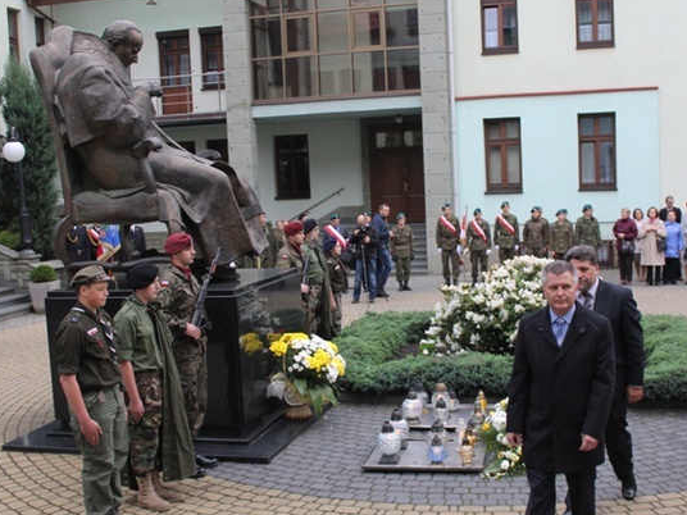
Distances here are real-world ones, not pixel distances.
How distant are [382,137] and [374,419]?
772 inches

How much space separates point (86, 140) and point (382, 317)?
6.16 m

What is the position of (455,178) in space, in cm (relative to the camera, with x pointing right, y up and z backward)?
(313, 220, -2377)

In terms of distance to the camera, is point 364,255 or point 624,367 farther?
point 364,255

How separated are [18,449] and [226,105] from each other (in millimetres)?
19340

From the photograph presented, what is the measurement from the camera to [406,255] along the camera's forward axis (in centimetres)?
2018

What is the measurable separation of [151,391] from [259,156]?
73.7 ft

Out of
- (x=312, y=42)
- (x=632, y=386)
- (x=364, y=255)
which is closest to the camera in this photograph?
(x=632, y=386)

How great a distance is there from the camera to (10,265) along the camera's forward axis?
19608 mm

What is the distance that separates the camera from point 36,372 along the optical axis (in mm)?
11762

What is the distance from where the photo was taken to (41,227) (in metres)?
22.1

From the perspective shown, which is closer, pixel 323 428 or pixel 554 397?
pixel 554 397

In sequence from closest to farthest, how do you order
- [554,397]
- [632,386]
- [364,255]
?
[554,397] → [632,386] → [364,255]

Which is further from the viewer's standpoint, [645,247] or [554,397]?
[645,247]

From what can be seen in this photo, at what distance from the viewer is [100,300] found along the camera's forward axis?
556 centimetres

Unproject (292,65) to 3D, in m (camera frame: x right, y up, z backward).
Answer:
(-1.48, 5.62, -25.19)

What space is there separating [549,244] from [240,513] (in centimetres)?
1545

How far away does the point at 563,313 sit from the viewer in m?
4.78

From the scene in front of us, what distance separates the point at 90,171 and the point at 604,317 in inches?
205

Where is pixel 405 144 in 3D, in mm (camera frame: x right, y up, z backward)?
(1988, 3618, -27236)

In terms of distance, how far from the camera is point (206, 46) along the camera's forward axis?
2879cm

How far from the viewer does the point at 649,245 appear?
19543mm

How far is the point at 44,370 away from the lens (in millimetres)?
11822
